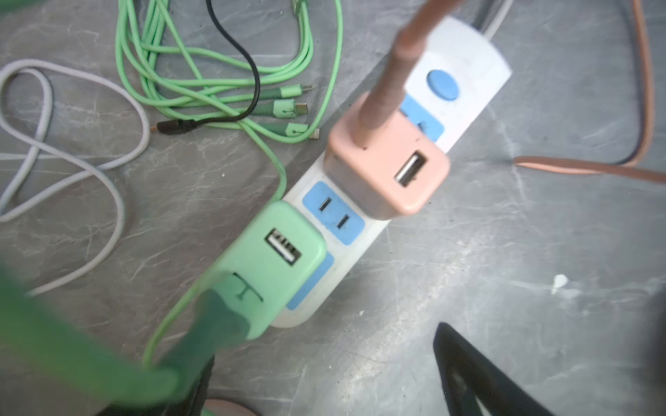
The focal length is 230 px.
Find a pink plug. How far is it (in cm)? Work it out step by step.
Position in the image: (389, 169)
Endpoints: (339, 120), (426, 203)
Apparent size = √((426 − 339)² + (203 − 120)²) = 120 px
Actual size ≈ 3.9 cm
Depth = focal length × actual size / apparent size = 230 × 3.9 / 120 = 7.5 cm
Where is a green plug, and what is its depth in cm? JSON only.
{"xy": [278, 266], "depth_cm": 7.6}
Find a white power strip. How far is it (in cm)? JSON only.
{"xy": [465, 47], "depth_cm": 13.3}
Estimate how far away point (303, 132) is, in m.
0.15
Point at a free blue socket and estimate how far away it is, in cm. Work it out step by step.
Position in the image: (333, 212)
Endpoints: (310, 189), (357, 236)
Apparent size = √((357 − 310)² + (236 − 189)²) = 66 px
Actual size ≈ 3.5 cm
Depth = focal length × actual size / apparent size = 230 × 3.5 / 66 = 12.2 cm
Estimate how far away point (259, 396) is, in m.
0.14
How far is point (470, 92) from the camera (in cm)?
13.0
